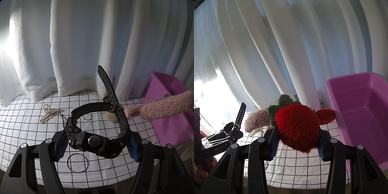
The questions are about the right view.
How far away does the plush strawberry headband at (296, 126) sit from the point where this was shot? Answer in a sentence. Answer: The plush strawberry headband at (296, 126) has a depth from the camera of 92 millimeters.
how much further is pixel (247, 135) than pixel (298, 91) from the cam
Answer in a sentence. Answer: The extra depth of pixel (247, 135) over pixel (298, 91) is 104 millimeters.
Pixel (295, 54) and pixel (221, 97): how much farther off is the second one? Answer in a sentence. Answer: Relative to the camera, pixel (221, 97) is deeper than pixel (295, 54) by 246 millimeters.
